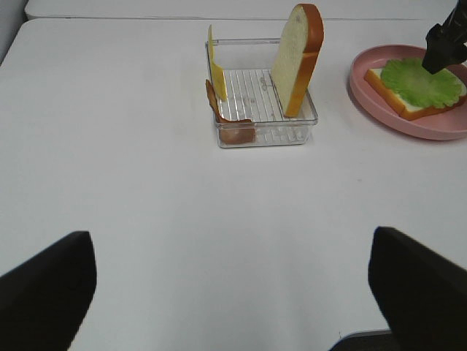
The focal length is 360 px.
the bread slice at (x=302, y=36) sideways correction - 9.4 centimeters right
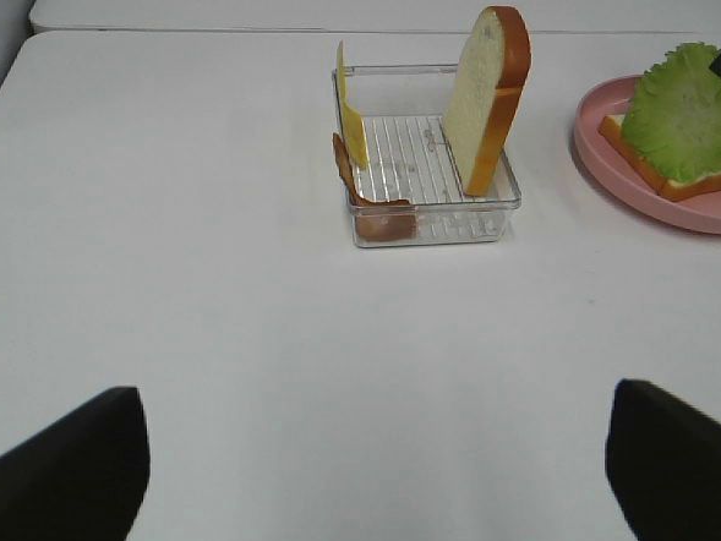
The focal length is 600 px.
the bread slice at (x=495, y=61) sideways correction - 9.4 centimeters right
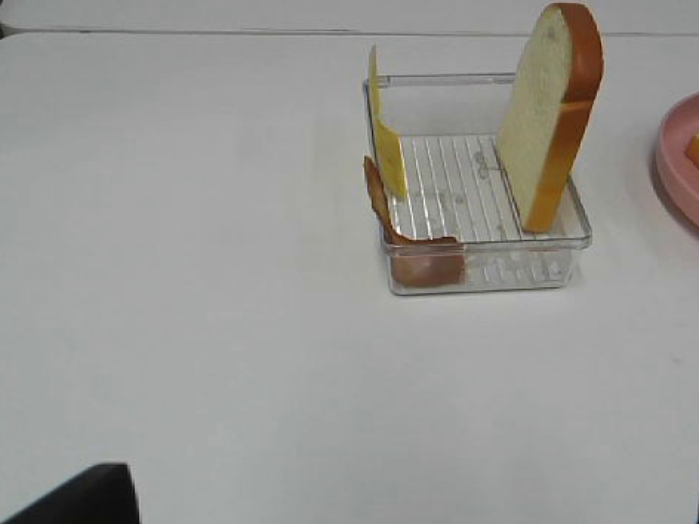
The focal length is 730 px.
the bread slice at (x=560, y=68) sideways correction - 9.4 centimeters right
